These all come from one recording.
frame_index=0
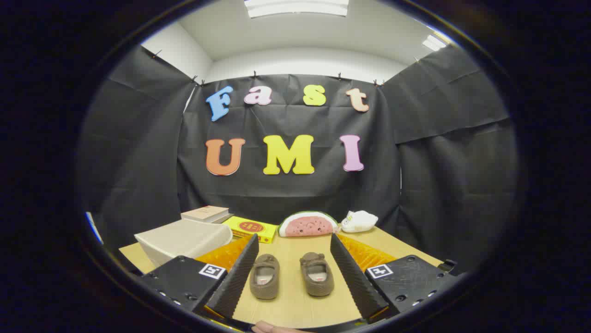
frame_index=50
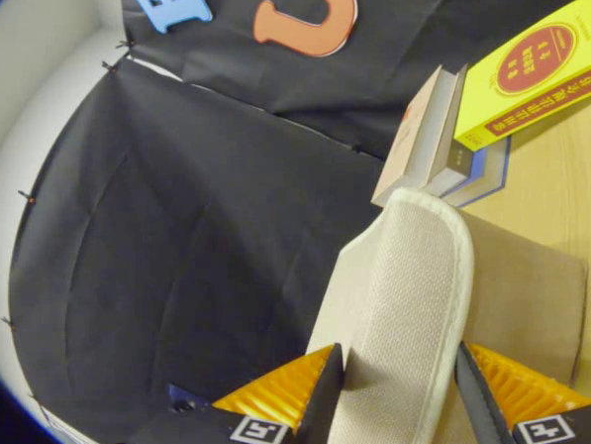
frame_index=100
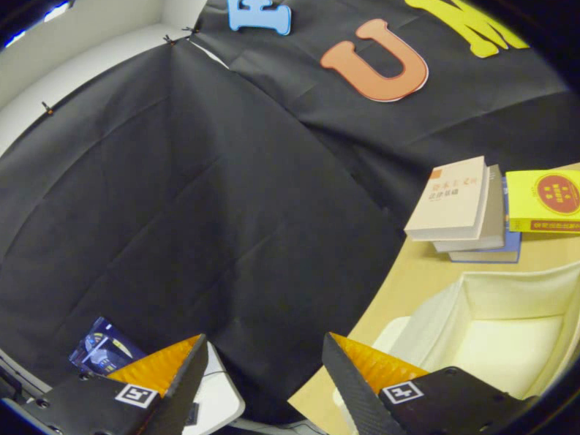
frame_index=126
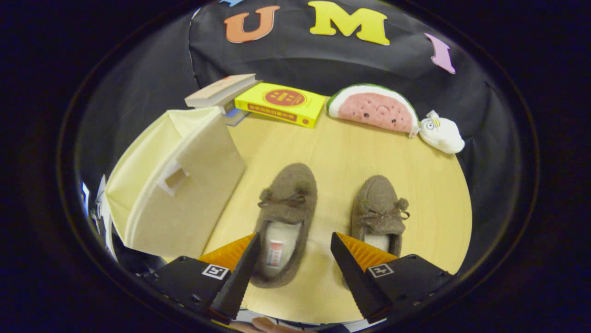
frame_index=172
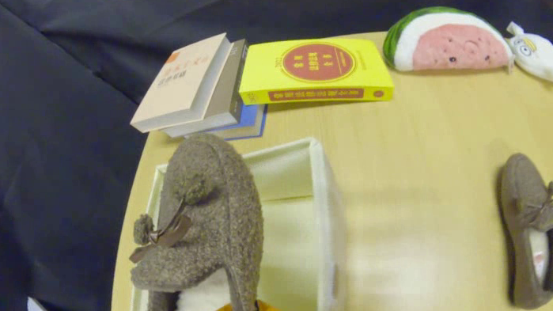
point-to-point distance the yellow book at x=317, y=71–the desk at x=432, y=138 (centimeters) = 23.6
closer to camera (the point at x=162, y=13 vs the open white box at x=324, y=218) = open white box at x=324, y=218
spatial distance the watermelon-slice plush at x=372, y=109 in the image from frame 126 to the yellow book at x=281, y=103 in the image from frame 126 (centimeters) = 27.7
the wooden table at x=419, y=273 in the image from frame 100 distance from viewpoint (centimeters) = 52.5
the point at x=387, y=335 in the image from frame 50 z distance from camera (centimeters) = 12.3
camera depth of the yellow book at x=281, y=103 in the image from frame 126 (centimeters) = 40.9
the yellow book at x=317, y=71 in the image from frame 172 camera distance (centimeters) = 43.8
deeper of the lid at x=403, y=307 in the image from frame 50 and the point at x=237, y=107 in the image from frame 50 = point at x=237, y=107 in the image from frame 50
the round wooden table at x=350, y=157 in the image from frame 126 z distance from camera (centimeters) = 34.5
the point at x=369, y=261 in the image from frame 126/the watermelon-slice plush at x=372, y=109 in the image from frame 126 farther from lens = watermelon-slice plush at x=372, y=109 in the image from frame 126
